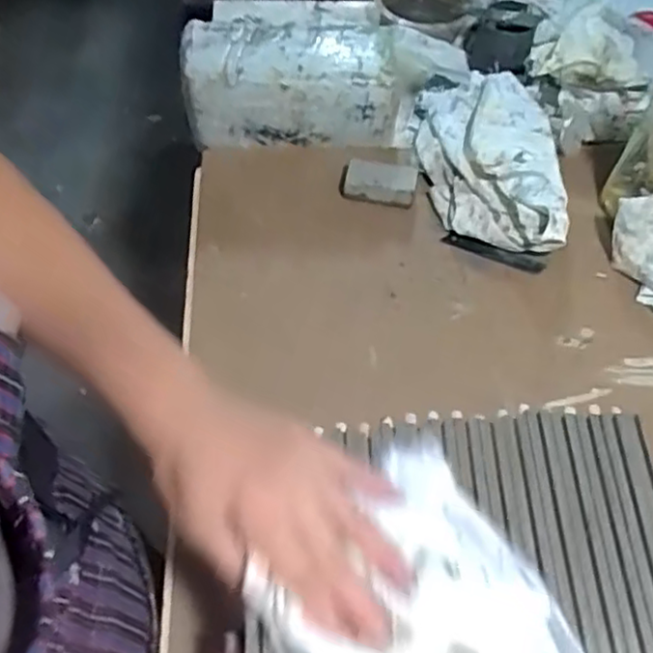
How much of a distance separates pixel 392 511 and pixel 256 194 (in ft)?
1.379

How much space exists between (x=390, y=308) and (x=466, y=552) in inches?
11.71

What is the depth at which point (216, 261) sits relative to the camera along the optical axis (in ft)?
2.226

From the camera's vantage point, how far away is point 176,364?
0.404 m

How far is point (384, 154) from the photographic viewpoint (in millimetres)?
760

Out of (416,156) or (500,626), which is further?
(416,156)

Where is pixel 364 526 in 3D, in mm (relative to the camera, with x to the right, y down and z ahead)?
(21, 112, 390)

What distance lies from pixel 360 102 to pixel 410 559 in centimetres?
51.0

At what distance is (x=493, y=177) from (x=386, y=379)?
24.6cm

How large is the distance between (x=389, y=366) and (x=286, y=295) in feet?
0.390

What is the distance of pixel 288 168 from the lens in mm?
759

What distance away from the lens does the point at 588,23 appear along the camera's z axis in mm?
823

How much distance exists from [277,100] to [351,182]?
0.379ft

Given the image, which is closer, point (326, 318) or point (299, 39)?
point (326, 318)

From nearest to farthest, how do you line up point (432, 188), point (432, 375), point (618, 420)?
point (618, 420) < point (432, 375) < point (432, 188)

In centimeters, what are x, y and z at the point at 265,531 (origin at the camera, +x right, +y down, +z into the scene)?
(-3.1, 10.5, 35.9)

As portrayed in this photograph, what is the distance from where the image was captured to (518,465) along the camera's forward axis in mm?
432

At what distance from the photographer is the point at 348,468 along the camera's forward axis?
1.343 feet

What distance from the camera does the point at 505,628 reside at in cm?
35.9

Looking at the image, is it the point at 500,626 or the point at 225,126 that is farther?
the point at 225,126

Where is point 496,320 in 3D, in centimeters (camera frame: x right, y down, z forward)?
(15.5, -0.6, 64.0)

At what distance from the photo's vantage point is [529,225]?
26.54 inches

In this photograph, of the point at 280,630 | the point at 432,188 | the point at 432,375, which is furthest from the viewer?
the point at 432,188
